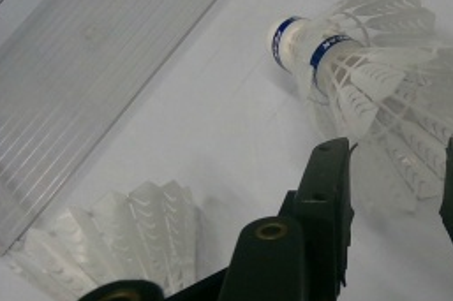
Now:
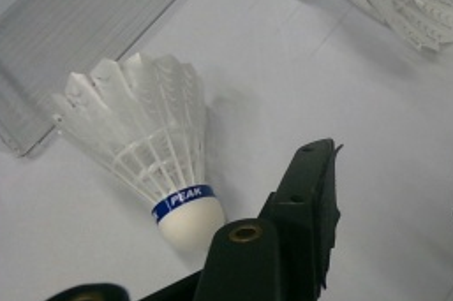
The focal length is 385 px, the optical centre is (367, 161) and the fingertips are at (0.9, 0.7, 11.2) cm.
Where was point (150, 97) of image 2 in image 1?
[127, 242]
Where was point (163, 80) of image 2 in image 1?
[140, 216]
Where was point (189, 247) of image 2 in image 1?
out of view
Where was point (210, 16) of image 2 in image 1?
[197, 92]
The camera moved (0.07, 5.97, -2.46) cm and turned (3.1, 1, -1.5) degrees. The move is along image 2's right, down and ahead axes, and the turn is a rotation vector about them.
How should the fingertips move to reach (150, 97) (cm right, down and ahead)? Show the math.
Match in image 1: (127, 242)
Lens distortion: small
Corrected for the turn = (127, 242) rotated by (-3.1, -1, 1.5) degrees = (112, 258)
Shift in y = 258 − 97 = 161 px
Pixels from centre = 258 − 161 = 97 px
Depth = (focal length × move down − pixels from centre × move ahead) / shift = (385 × 5.97 − 97 × (-2.46)) / 161 = (2298.45 − (-238.62)) / 161 = 2537.07 / 161 = 15.8 cm
Right of the camera = (x − centre x) × depth / focal length = (150 − 367) × 15.8 / 385 = -8.9 cm
Down from the camera = (y − centre y) × depth / focal length = (97 − 161) × 15.8 / 385 = -2.6 cm
From the fingertips = (right, down, depth) − fingertips = (-8.9, -2.6, 15.8) − (0.9, 0.7, 11.2) = (-9.8, -3.3, 4.6) cm
Between the fingers? no
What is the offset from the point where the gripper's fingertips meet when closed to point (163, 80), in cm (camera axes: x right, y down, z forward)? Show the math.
Match in image 1: (140, 216)
Lens distortion: small
Corrected for the turn = (140, 216) rotated by (-3.1, -1, 1.5) degrees = (127, 232)
Shift in y = 232 − 80 = 152 px
Pixels from centre = 232 − 161 = 71 px
Depth = (focal length × move down − pixels from centre × move ahead) / shift = (385 × 5.97 − 71 × (-2.46)) / 152 = (2298.45 − (-174.66)) / 152 = 2473.11 / 152 = 16.3 cm
Right of the camera = (x − centre x) × depth / focal length = (163 − 367) × 16.3 / 385 = -8.6 cm
Down from the camera = (y − centre y) × depth / focal length = (80 − 161) × 16.3 / 385 = -3.4 cm
From the fingertips = (right, down, depth) − fingertips = (-8.6, -3.4, 16.3) − (0.9, 0.7, 11.2) = (-9.5, -4.1, 5.1) cm
Between the fingers? no
